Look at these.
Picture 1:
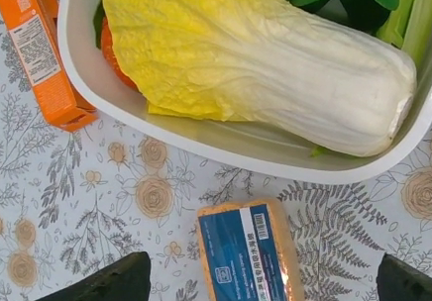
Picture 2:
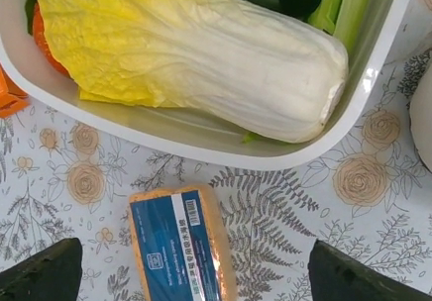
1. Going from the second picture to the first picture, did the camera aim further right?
No.
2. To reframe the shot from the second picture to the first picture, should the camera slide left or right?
Left.
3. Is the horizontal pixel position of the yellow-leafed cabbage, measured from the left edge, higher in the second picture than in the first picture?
No.
